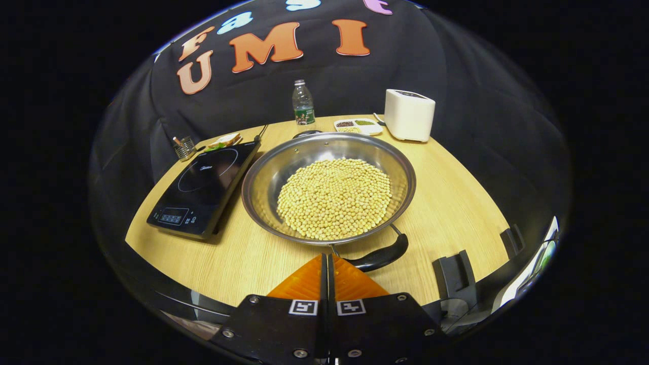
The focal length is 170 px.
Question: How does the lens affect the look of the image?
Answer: Strong fisheye distortion with black corners.

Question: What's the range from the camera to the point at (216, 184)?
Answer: 26.0 centimetres

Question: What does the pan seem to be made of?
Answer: It seems to be made of shiny metal, probably stainless steel.

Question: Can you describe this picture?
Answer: A fisheye view shows a gripper in front of a metal pan of pale yellow beans on a wooden table, with a black cooktop, a bottle and a white appliance around it and colorful letters on a dark backdrop.

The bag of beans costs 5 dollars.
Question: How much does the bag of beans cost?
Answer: 5 dollars

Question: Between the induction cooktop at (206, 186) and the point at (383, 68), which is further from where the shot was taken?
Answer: The point at (383, 68)

